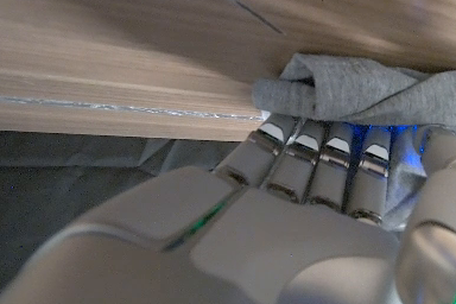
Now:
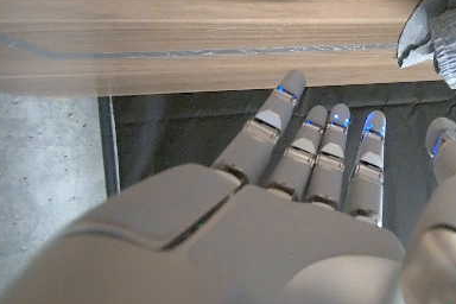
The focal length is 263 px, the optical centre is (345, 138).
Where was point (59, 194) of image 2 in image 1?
out of view
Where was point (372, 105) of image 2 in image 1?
hidden
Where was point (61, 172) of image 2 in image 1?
out of view
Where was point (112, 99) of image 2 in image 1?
out of view
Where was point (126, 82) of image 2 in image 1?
out of view
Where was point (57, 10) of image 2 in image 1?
out of view
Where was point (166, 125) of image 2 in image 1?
out of view
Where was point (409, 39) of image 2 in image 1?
hidden
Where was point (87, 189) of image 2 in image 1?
out of view
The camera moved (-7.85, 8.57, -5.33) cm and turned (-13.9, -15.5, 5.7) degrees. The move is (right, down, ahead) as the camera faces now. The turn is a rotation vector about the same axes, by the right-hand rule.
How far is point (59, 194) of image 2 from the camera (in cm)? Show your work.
Match in image 1: out of view, so can't triangulate
Depth by eye ≈ 50.5 cm
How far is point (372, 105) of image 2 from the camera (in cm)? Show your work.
Match in image 1: hidden, so can't triangulate
Depth by eye ≈ 60.6 cm
